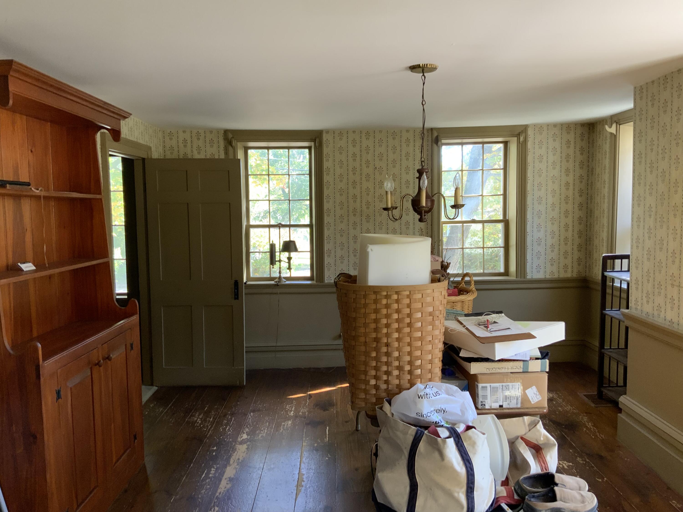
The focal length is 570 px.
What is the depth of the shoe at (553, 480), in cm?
222.5
